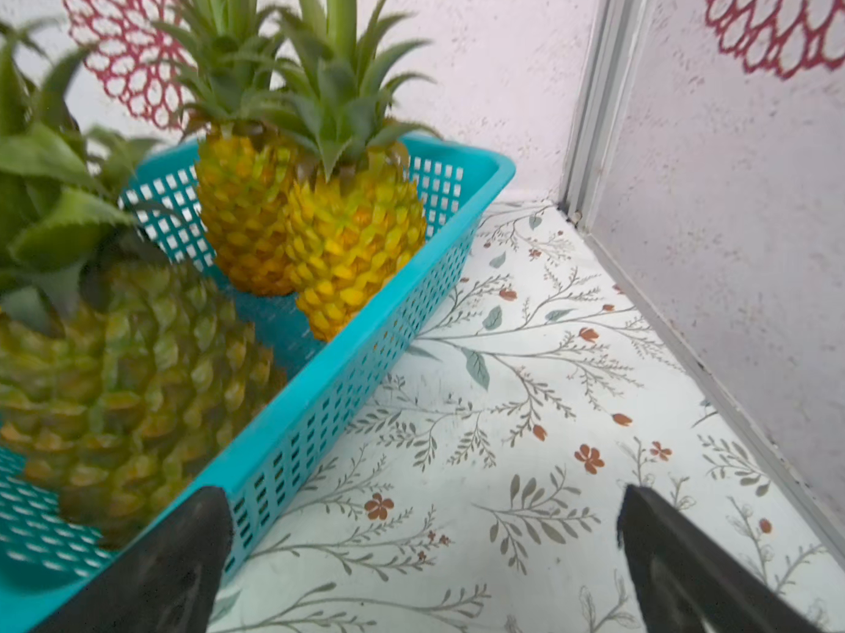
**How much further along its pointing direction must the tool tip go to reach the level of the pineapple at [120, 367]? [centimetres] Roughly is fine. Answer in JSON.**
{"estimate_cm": 5}

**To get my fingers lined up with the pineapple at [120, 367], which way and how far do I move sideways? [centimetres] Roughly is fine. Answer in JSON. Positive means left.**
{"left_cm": 11}

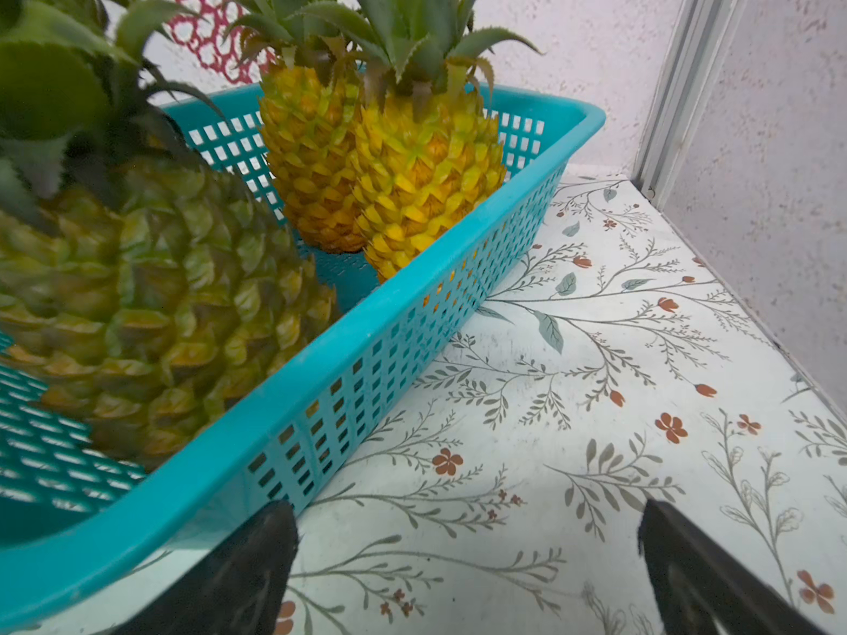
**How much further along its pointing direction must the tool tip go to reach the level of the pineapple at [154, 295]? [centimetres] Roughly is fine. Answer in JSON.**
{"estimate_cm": 3}

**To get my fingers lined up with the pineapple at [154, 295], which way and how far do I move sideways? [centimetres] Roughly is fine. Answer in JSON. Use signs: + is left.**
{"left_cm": 9}

